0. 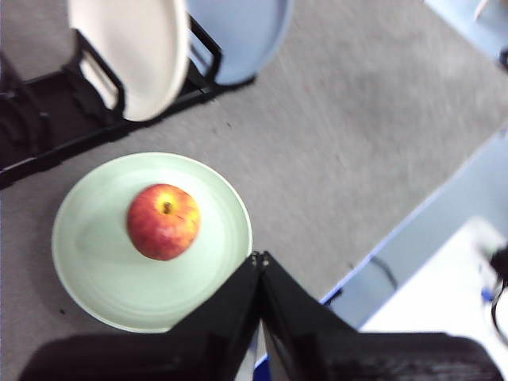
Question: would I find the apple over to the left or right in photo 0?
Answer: left

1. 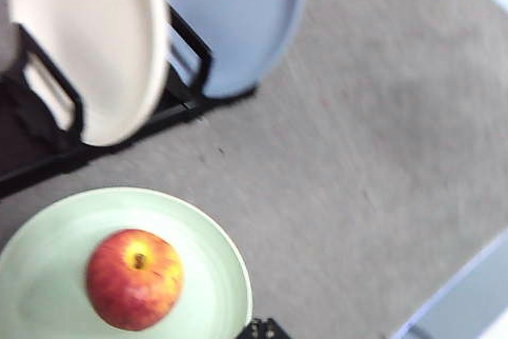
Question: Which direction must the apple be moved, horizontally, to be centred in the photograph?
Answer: right

